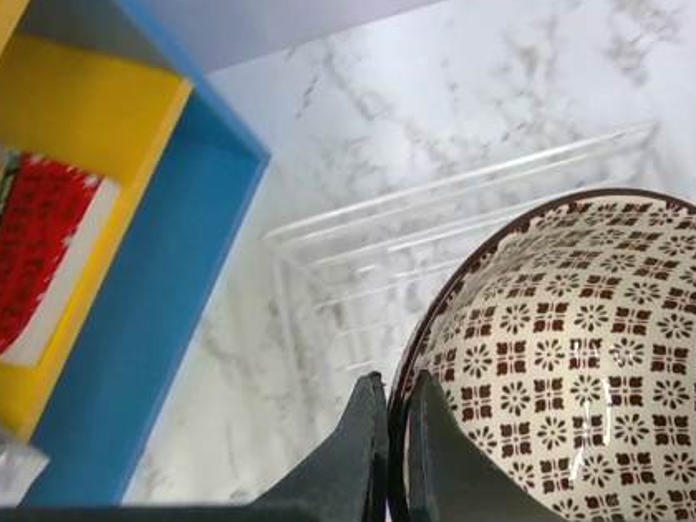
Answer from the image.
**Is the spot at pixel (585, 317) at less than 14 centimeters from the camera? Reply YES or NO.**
NO.

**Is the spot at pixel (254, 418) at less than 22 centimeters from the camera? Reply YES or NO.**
NO.

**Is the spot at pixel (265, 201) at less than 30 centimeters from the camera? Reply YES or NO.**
NO.

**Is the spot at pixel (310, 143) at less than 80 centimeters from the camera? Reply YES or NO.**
YES.

